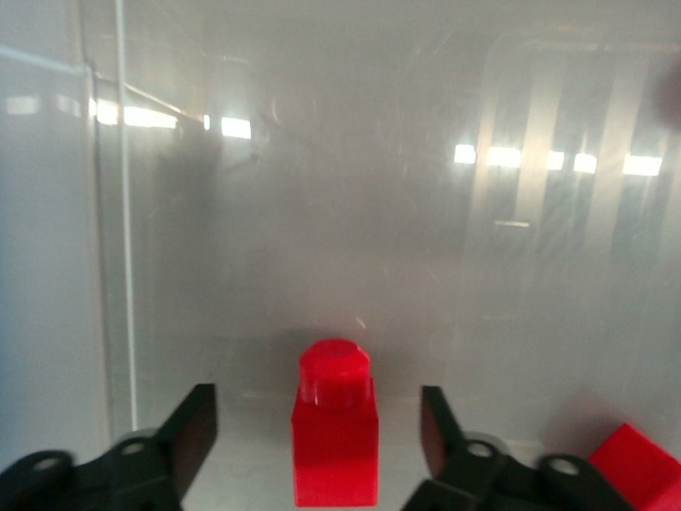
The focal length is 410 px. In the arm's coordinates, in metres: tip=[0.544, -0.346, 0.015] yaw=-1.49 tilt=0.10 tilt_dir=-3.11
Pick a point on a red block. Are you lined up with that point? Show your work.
Red block: pixel (335, 447)
Going straight down, the gripper lands at: (318, 416)
Error right in the image ≈ 0.007 m
Error up in the image ≈ 0.001 m
Image right, in the arm's axes = (cos(yaw), sin(yaw)) = (cos(-1.49), sin(-1.49)) = (0.081, -0.997)
Image up, in the arm's axes = (-sin(yaw), cos(yaw)) = (0.997, 0.081)
Move = error right × image right + error up × image up = 0.007 × (0.081, -0.997) + 0.001 × (0.997, 0.081) = (0.002, -0.007) m
New position = tip + move = (0.544, -0.346) + (0.002, -0.007) = (0.546, -0.353) m
Distance to move = √(0.002² + (-0.007)²) = 0.007 m
Lined up (within 0.02 m)? 0.007 < 0.02, so yes
